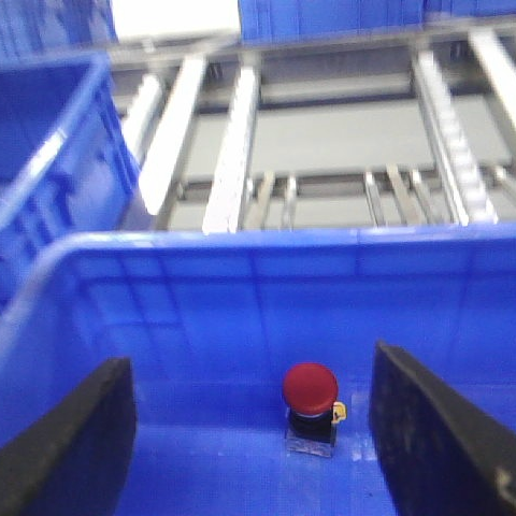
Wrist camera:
1. How far must the fingertips go to be at the blue crate at (x=212, y=314), in centimetres?
28.2
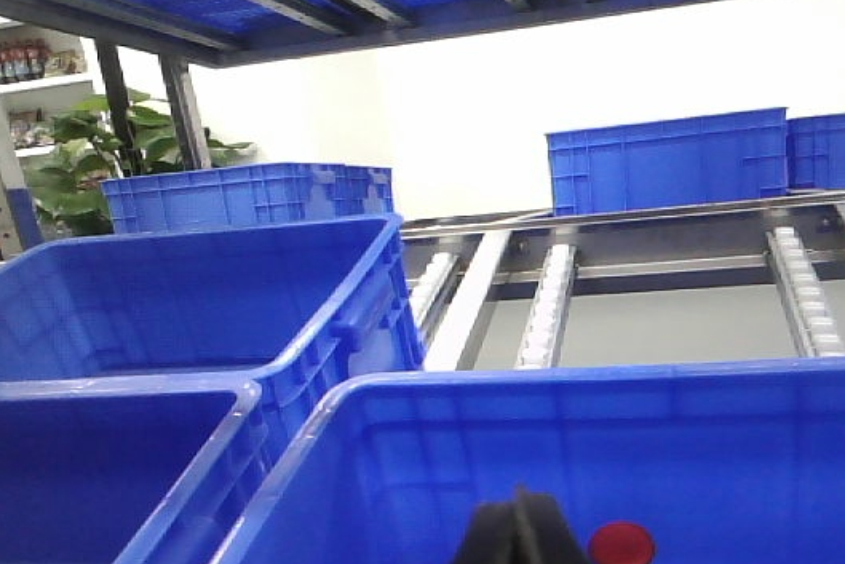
2. How far must the fingertips go to be at the red button at (x=623, y=548), in centimetres?
36.5
